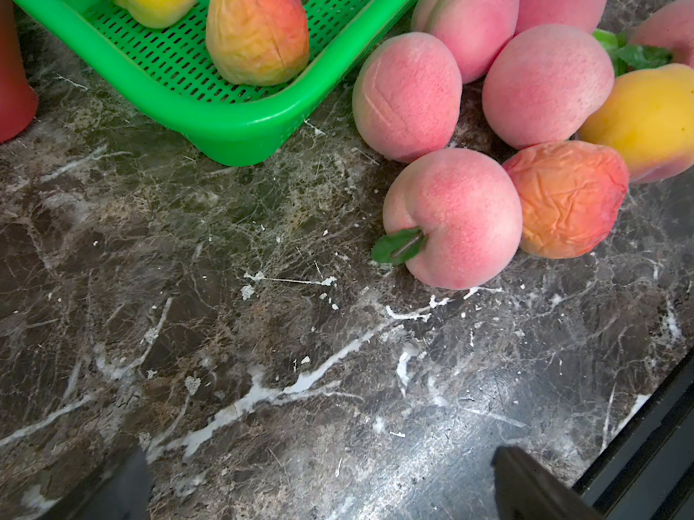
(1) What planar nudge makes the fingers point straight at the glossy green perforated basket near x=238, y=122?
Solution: left by 37 millimetres, up by 66 millimetres
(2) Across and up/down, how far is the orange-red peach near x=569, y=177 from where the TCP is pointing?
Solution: right by 154 millimetres, up by 30 millimetres
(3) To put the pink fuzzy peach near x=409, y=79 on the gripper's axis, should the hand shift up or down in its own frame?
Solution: up
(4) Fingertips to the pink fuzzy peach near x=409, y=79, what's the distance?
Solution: 208 millimetres
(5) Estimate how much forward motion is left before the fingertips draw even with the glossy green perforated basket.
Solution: 112 millimetres
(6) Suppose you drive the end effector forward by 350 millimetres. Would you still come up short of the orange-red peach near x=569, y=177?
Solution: no
